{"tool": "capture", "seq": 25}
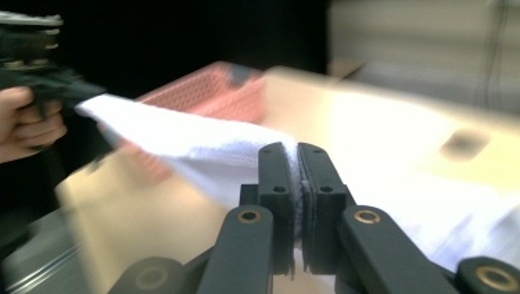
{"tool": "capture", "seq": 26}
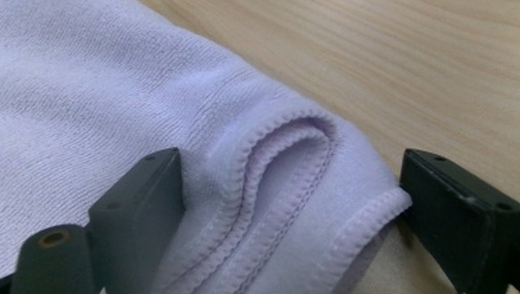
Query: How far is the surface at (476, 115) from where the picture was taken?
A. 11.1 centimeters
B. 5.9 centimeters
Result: A. 11.1 centimeters
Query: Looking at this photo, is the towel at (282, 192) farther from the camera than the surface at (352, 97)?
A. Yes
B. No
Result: B. No
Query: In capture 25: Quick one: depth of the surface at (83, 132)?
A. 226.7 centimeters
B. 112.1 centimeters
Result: B. 112.1 centimeters
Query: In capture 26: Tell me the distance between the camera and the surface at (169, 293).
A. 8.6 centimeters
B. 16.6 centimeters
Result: A. 8.6 centimeters
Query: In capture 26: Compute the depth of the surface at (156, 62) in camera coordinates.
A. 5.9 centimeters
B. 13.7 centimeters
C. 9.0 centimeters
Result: B. 13.7 centimeters
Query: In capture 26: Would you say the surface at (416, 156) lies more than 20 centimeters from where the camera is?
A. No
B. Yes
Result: A. No
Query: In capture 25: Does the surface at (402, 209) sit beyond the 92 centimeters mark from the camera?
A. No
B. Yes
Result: A. No
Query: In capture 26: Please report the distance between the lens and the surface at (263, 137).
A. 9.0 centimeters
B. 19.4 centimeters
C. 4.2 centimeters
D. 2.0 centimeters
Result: A. 9.0 centimeters
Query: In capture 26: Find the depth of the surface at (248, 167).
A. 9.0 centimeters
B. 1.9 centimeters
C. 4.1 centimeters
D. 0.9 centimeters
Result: A. 9.0 centimeters
